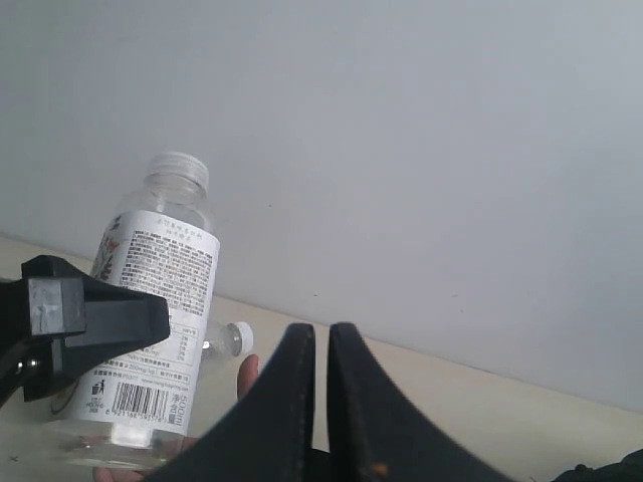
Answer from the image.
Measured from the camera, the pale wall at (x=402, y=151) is 66.2cm away.
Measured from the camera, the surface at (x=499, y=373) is 71.9cm away.
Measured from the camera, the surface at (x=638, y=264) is 63.5cm away.
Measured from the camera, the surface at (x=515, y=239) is 66.0cm away.
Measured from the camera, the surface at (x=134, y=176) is 76.5cm away.
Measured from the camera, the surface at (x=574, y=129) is 60.7cm away.
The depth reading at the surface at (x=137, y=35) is 70.0cm.
